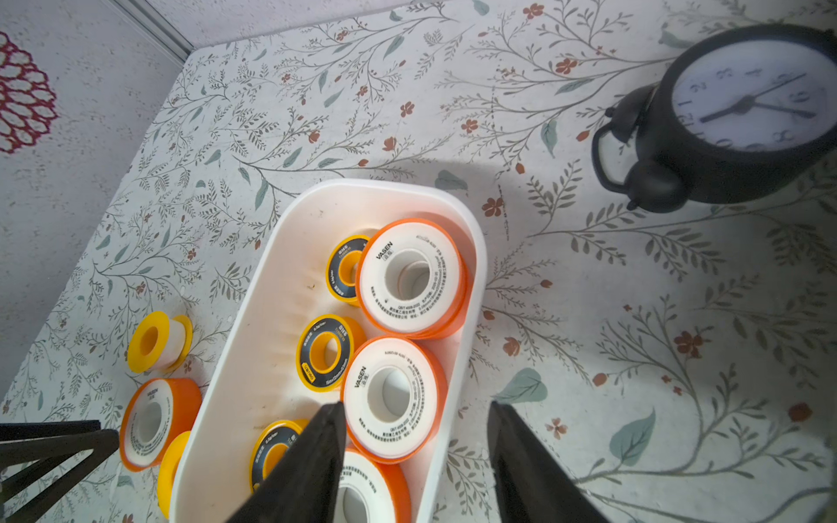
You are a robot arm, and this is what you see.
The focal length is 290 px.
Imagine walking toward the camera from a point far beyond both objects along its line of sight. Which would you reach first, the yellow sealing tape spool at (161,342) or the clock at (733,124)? the yellow sealing tape spool
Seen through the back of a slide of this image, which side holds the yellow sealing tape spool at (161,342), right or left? right
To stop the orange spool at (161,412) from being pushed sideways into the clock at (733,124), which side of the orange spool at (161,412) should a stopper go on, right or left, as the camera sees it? right
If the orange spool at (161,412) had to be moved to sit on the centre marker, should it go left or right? right
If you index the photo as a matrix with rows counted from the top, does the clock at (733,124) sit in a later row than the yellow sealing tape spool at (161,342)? no
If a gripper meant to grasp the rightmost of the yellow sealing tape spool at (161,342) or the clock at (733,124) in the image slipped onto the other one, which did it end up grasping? the yellow sealing tape spool
